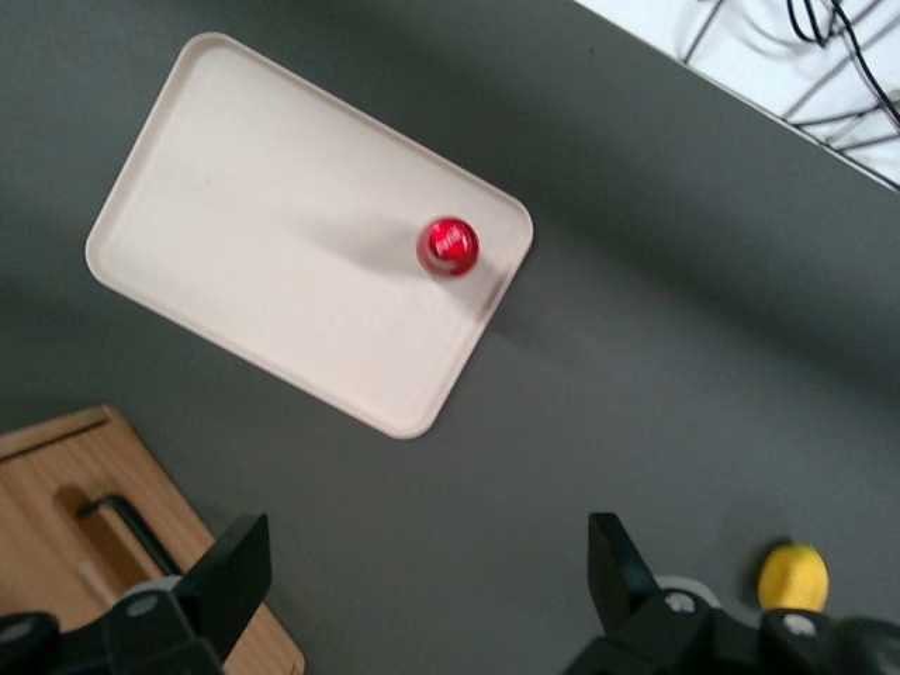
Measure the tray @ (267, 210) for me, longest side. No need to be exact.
39 cm
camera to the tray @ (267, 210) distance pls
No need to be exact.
54 cm
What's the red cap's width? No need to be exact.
5 cm
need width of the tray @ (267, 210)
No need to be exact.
27 cm
